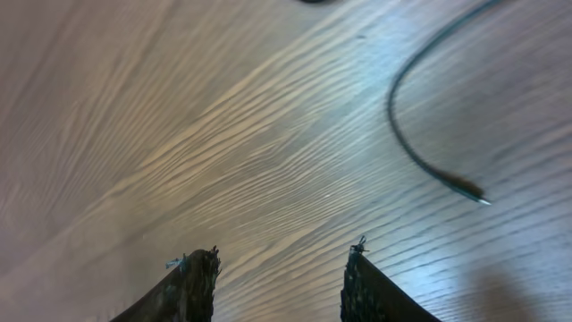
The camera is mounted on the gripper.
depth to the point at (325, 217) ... 29.1 centimeters
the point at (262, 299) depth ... 35.4 centimeters
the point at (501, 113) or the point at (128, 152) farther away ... the point at (128, 152)
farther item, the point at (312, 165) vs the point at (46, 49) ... the point at (46, 49)
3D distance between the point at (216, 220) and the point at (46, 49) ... 34.0 centimeters
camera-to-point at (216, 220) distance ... 35.1 centimeters
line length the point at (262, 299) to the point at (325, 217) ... 14.6 centimeters
